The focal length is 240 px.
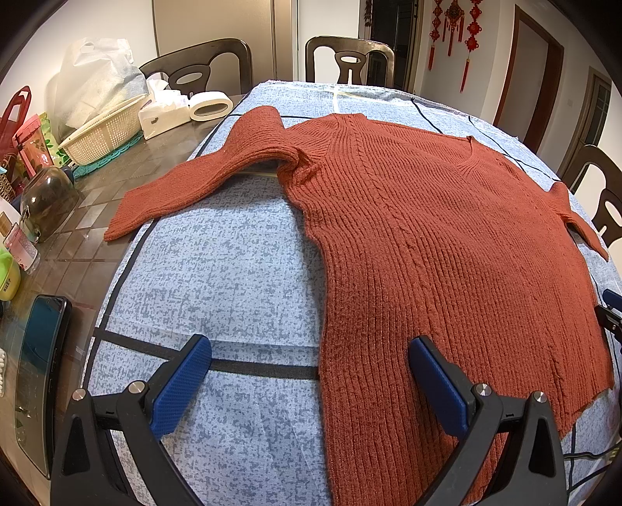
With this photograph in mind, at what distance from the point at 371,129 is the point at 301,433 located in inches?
12.19

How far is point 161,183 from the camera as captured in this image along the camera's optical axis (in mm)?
193

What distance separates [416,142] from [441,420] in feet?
0.977

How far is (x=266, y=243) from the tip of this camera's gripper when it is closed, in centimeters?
5.8

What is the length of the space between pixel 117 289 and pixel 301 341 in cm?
12.8

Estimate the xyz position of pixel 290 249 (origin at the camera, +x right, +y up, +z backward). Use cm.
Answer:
(-1.1, 1.1, -14.5)

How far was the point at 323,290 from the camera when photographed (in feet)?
0.424

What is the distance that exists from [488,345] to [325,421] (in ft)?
0.318

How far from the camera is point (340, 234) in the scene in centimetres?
13.8

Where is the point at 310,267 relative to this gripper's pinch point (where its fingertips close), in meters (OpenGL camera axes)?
(0.002, 0.035, -0.007)

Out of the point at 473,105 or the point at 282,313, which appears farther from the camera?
the point at 473,105

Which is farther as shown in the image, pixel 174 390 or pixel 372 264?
pixel 372 264

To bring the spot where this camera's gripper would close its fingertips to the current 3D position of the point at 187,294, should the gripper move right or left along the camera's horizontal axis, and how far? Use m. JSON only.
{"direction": "left", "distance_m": 0.069}

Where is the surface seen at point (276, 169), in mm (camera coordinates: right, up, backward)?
(-27, 85, -195)

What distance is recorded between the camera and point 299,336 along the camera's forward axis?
11.4 cm

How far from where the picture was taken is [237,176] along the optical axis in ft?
0.626

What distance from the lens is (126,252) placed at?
14.4 cm

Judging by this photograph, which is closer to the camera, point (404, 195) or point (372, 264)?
point (372, 264)

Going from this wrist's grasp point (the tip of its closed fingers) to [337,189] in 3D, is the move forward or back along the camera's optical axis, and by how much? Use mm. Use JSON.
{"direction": "forward", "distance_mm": 42}

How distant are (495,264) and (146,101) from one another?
1.770 feet

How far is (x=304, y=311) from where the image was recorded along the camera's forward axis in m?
0.122

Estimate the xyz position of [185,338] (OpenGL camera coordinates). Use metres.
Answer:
(-0.064, -0.037, -0.110)

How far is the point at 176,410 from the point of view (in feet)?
0.229

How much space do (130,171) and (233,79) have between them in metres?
0.856

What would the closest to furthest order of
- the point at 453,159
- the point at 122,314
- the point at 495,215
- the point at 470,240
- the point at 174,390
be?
the point at 174,390
the point at 122,314
the point at 470,240
the point at 495,215
the point at 453,159

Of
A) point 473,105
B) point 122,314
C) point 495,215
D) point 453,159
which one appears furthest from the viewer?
point 473,105

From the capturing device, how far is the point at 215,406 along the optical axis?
0.091 meters
